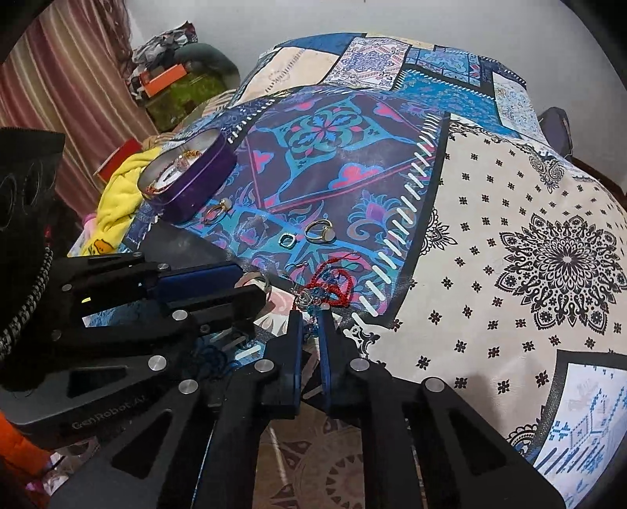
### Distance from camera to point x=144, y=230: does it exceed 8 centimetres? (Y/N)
Y

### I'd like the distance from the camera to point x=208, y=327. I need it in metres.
0.098

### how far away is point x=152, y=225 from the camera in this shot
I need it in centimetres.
19.3

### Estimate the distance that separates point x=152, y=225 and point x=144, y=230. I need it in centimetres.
1.8

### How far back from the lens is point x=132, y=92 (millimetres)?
1077

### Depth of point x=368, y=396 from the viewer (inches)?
2.5

